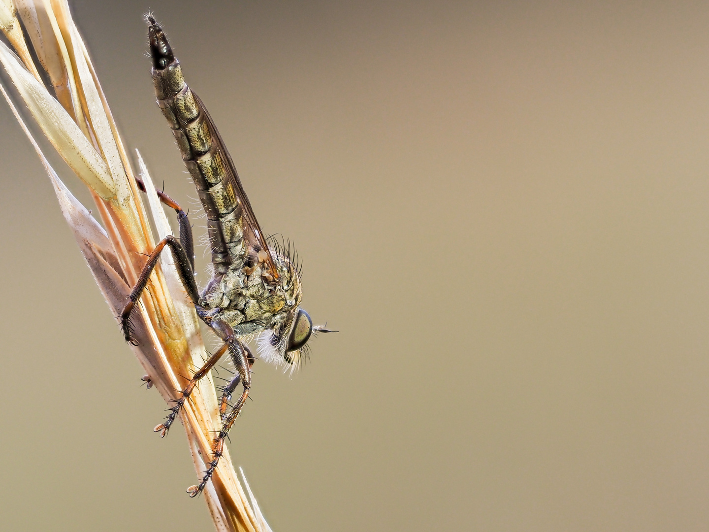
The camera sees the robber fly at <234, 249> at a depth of 2.9 cm.
